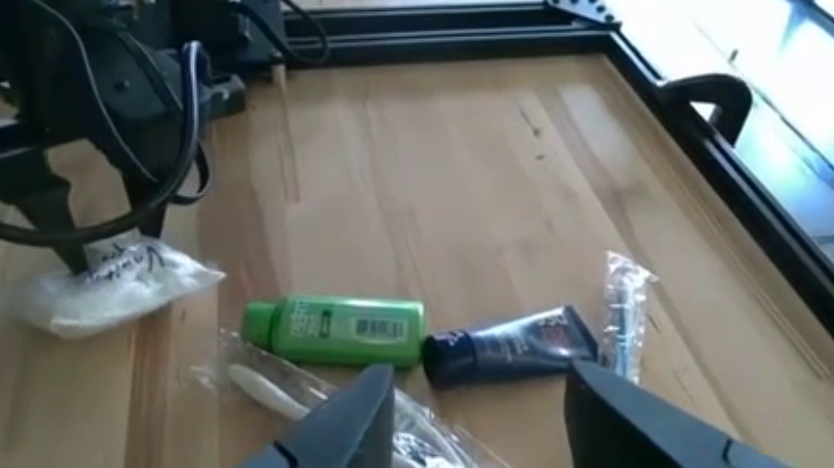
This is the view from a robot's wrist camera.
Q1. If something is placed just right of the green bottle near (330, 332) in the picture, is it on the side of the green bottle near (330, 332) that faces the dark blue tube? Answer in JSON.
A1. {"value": "yes"}

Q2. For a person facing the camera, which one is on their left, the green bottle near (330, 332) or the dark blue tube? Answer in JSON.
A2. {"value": "the dark blue tube"}

